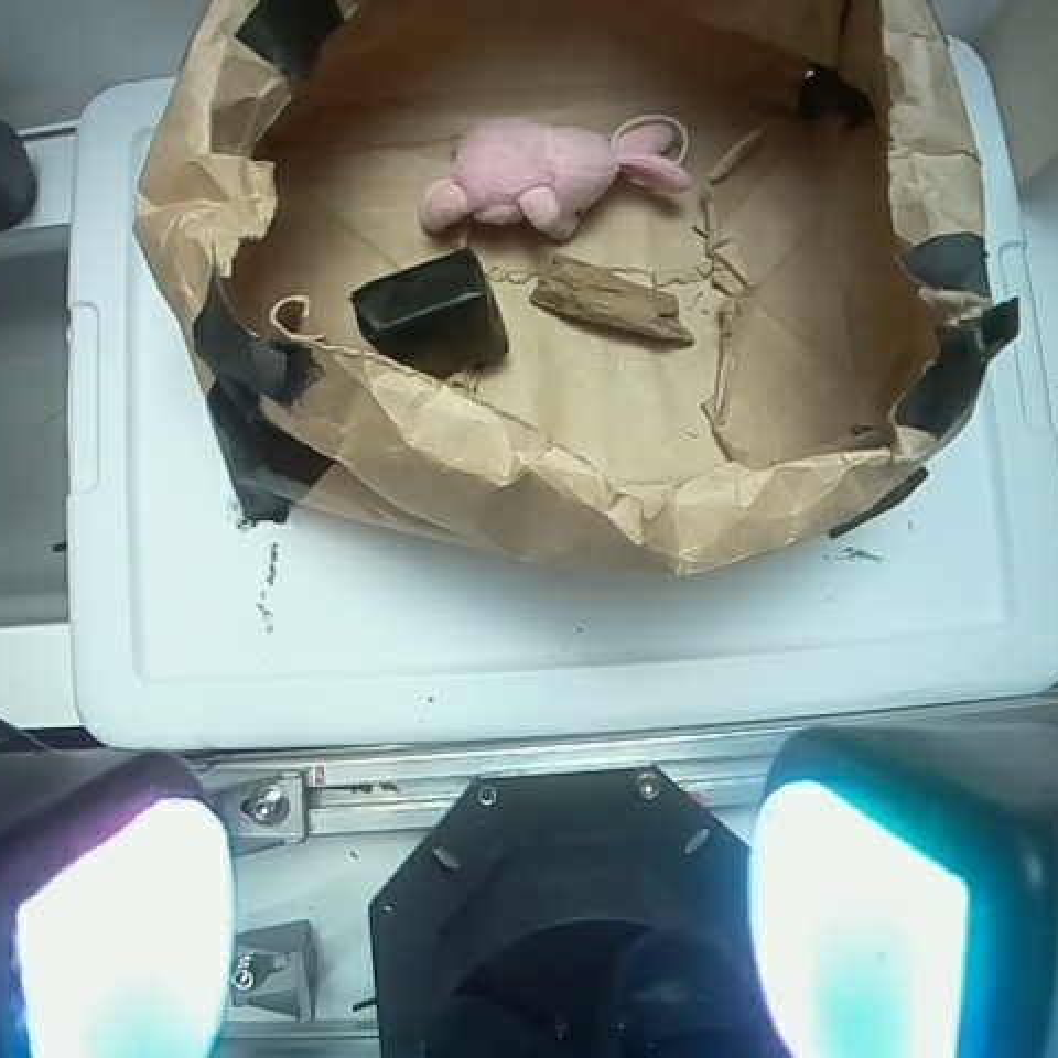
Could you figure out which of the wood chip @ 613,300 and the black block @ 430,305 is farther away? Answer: Looks like the wood chip.
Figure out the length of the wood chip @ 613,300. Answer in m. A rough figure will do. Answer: 0.06 m end to end.
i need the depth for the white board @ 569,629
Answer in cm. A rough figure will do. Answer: That's 29 cm.
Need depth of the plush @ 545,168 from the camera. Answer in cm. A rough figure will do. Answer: It's 27 cm away.
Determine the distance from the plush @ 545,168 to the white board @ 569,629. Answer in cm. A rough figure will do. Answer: Looks like 18 cm.
